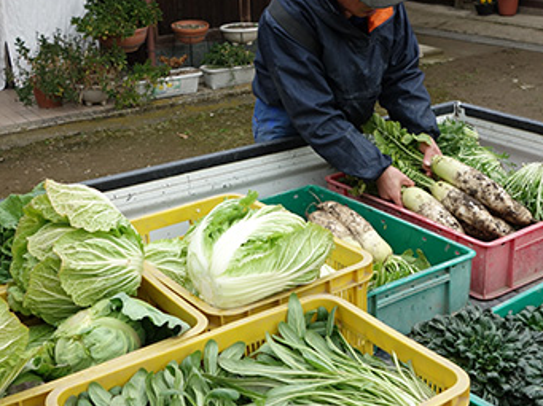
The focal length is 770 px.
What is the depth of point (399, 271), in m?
3.176
